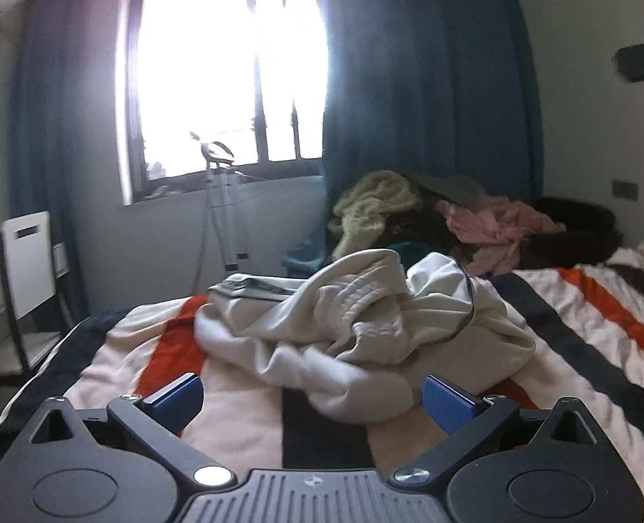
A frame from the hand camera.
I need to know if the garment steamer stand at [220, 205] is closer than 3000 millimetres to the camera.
Yes.
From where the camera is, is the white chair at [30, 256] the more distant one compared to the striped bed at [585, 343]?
Yes.
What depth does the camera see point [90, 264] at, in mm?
Around 1683 millimetres.
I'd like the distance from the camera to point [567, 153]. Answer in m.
Around 1.726 metres.
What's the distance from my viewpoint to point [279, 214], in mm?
Around 1811 millimetres.
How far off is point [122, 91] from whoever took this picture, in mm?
Around 1592 millimetres.
